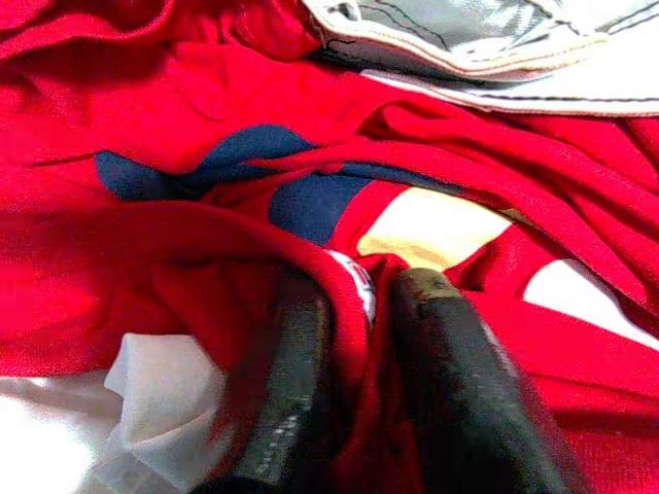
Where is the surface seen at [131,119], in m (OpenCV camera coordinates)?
(-0.054, -0.033, 0.113)

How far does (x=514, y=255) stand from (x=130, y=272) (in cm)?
9.8

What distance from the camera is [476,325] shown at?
6.7cm

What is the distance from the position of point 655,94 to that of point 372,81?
6.7cm

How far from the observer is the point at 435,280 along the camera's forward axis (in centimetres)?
8.0

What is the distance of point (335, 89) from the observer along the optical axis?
0.372 ft

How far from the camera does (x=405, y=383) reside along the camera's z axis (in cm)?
7.1

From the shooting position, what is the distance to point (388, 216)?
10.4 centimetres

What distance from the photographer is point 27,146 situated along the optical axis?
0.375 feet

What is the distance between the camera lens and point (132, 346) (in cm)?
9.4

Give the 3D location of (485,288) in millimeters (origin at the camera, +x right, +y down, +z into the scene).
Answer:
(37, 11, 99)

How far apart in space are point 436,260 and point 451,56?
0.050 m

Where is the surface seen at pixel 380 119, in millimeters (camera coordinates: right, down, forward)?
(14, -32, 111)

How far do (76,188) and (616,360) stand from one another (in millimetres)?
138

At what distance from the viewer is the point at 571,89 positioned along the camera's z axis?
0.336 ft

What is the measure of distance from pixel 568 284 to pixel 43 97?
14.6cm

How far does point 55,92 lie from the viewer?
11.2 centimetres

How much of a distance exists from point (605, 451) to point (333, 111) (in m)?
0.095
